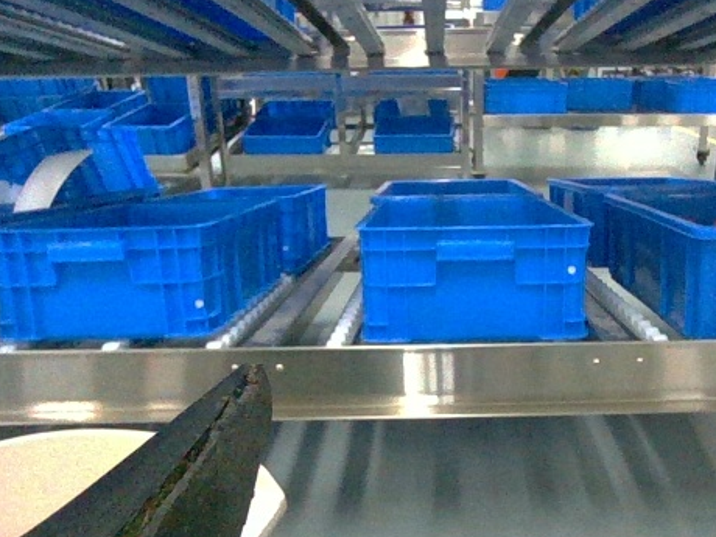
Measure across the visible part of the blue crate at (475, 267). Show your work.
True size ≈ 29.6 cm
Endpoints: (362, 270), (583, 266)
Size in the image = √((583 - 362)² + (270 - 266)²) = 221 px
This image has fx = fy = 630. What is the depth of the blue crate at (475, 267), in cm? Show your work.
Distance = focal length × true size / size in the image = 630 × 29.6 / 221 = 84.4 cm
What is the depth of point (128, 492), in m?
0.08
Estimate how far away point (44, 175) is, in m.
1.22
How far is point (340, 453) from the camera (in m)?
1.33
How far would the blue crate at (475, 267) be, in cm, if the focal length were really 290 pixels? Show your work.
Distance = focal length × true size / size in the image = 290 × 29.6 / 221 = 38.8 cm
